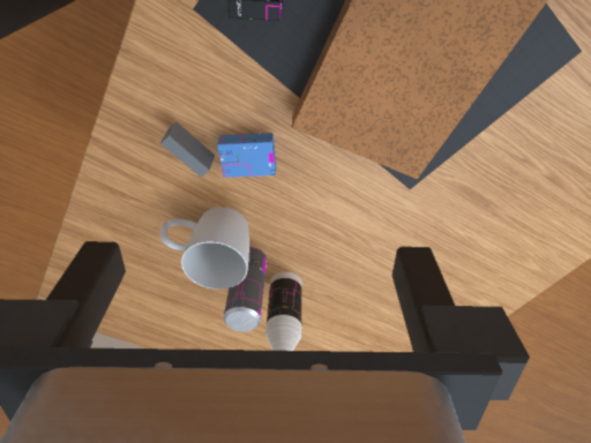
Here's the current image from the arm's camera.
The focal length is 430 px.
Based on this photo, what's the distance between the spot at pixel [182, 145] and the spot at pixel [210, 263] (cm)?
20 centimeters
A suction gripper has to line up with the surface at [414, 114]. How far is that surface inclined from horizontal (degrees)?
0°
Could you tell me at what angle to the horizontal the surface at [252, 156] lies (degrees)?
0°
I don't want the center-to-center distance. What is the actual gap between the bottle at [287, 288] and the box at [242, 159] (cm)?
21 centimeters
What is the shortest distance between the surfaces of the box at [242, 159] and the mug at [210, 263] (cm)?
7 centimeters
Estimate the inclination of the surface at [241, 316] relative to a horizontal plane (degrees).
2°
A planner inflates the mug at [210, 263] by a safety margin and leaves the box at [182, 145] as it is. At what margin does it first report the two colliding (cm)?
7 centimeters
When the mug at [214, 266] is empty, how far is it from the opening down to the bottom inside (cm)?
9 centimeters
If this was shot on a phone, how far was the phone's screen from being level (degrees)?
38°
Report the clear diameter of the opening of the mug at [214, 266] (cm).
9 centimeters
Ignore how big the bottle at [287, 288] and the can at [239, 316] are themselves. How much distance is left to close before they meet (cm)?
3 centimeters
